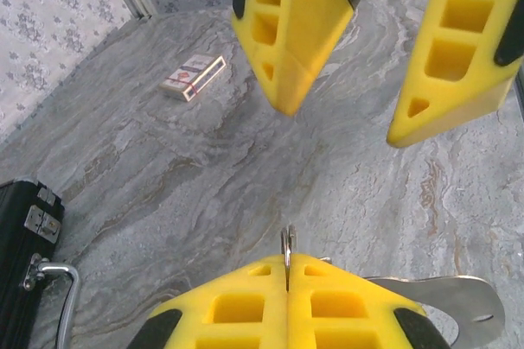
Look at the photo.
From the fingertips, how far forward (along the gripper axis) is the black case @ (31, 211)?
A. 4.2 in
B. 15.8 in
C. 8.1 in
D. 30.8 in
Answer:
C
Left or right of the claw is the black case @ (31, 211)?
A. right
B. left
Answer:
B
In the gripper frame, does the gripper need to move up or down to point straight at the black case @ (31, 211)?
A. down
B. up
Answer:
A
